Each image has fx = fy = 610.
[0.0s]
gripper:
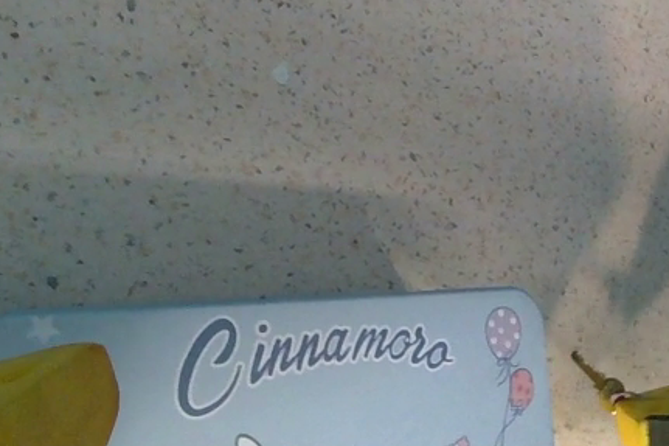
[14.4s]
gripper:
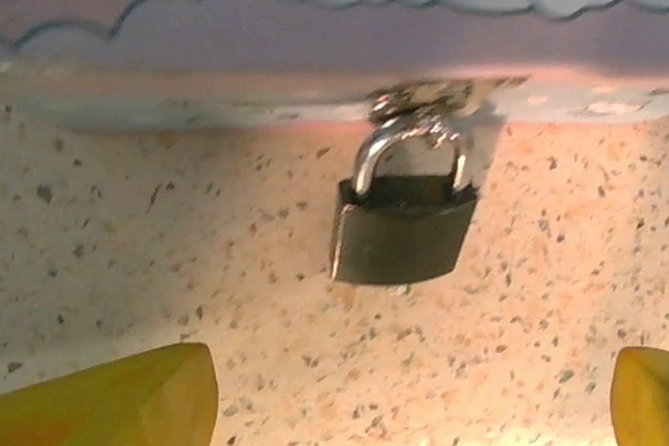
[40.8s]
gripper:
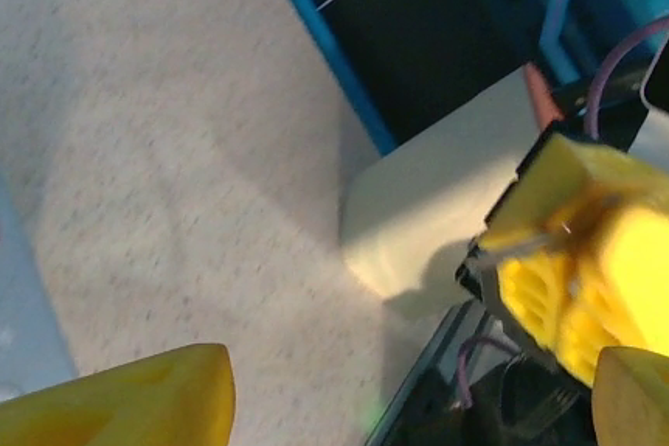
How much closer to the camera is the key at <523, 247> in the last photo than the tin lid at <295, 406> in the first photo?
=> 33mm
